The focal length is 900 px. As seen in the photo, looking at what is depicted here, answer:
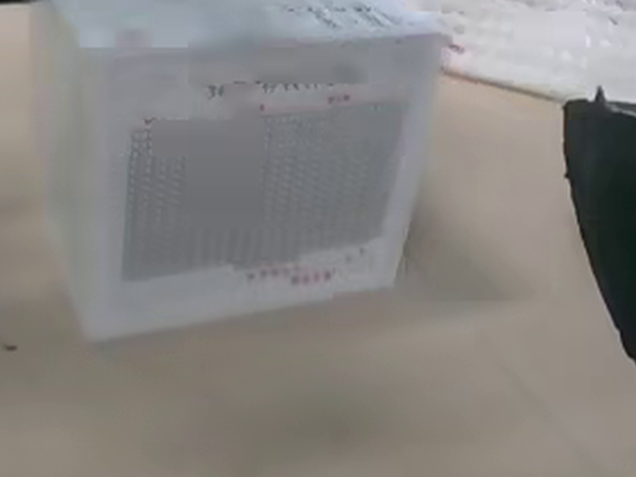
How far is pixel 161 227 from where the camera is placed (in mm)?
380

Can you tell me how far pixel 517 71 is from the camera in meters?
0.673

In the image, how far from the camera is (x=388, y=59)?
0.388 metres

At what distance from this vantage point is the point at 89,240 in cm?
37.8

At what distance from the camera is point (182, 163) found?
0.367m

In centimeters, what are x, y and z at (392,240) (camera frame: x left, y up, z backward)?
(-3.6, 0.0, -46.1)

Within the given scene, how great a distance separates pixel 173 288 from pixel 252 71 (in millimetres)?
107

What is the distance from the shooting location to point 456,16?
669 mm

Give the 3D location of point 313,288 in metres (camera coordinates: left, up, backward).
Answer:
(0.003, -0.023, -0.448)

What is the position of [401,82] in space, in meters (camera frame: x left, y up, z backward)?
(-0.036, 0.069, -0.396)

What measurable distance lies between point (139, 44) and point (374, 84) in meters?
0.108

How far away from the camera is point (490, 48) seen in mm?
672

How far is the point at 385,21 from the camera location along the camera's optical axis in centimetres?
39.7

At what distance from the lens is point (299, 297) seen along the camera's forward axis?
0.448 m
